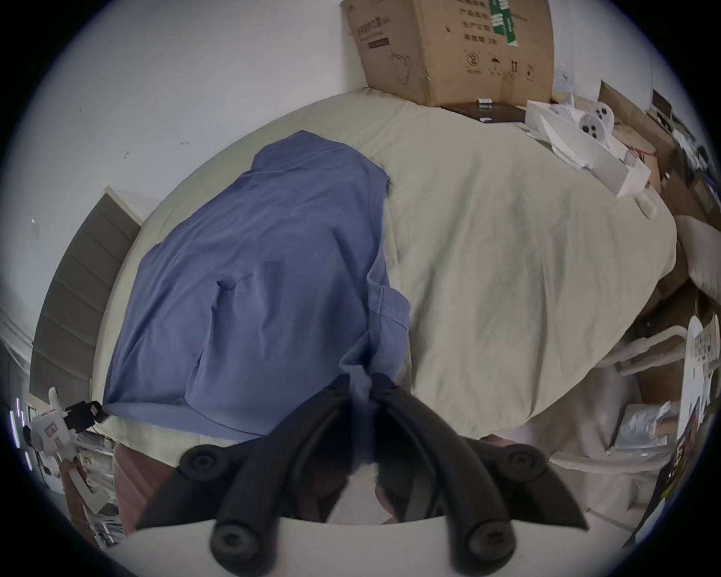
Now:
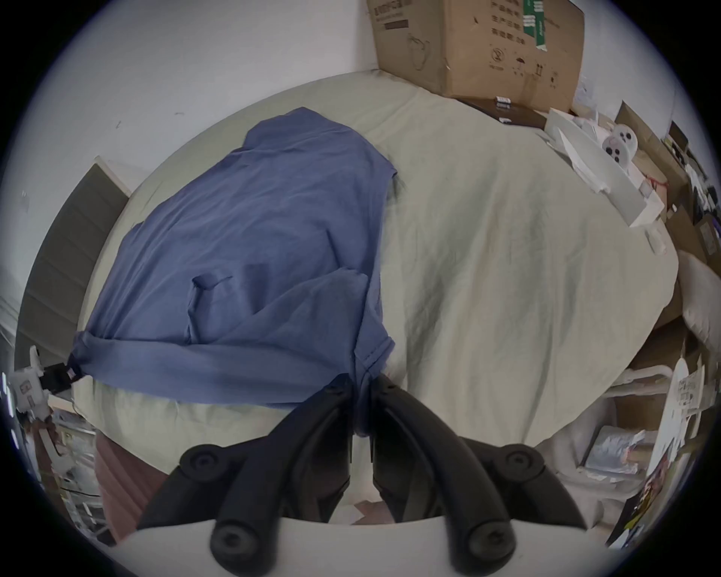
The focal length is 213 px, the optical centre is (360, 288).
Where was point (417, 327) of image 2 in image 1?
[417, 298]
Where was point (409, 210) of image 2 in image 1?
[402, 206]
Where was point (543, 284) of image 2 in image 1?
[529, 252]
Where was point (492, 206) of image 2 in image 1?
[475, 194]
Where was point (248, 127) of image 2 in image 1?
[254, 151]
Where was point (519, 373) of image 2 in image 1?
[517, 330]
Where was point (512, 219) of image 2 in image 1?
[494, 203]
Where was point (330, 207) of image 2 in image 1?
[335, 212]
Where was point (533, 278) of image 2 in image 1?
[519, 249]
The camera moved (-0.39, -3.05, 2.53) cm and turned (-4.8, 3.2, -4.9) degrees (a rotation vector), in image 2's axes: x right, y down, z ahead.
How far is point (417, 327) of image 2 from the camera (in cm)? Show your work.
Match in image 1: (417, 298)
Lens distortion: small
Without the rotation = (417, 298) rotated by (4.8, -3.2, 4.9) degrees = (404, 284)
Parallax in y = 284 - 327 = -43 px
Pixels from centre = 284 - 288 = -4 px
Depth = (focal length × move down - pixels from centre × move ahead) / parallax = (213 × (-3.05) - (-4) × 2.53) / (-43) = (-649.65 - (-10.12)) / (-43) = -639.53 / (-43) = 14.9 cm
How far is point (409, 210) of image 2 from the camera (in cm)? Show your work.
Match in image 1: (402, 206)
Lens distortion: small
Without the rotation = (402, 206) rotated by (4.8, -3.2, 4.9) degrees = (399, 189)
Parallax in y = 189 - 210 = -21 px
Pixels from centre = 189 - 288 = -99 px
Depth = (focal length × move down - pixels from centre × move ahead) / parallax = (213 × (-3.05) - (-99) × 2.53) / (-21) = (-649.65 - (-250.47)) / (-21) = -399.18 / (-21) = 19.0 cm
